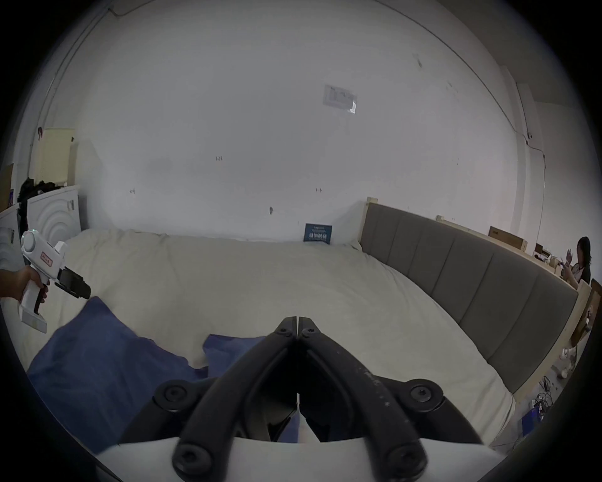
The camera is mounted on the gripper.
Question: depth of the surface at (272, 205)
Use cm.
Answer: Depth: 104.0 cm.

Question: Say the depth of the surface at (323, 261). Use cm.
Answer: Close to 82.0 cm.

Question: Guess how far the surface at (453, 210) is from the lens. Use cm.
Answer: Approximately 132.9 cm.

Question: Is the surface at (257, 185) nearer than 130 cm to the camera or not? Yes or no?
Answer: yes

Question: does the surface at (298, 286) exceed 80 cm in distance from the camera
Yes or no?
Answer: no

